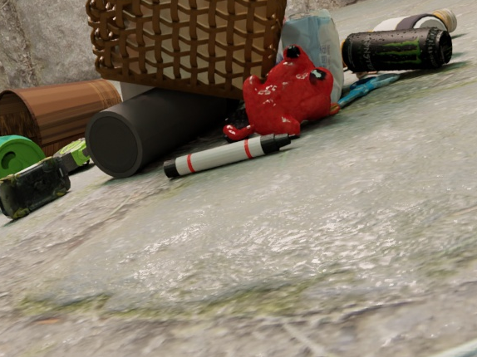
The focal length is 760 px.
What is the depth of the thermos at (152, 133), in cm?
98.0
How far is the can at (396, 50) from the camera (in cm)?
97.3
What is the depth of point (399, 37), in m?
1.127
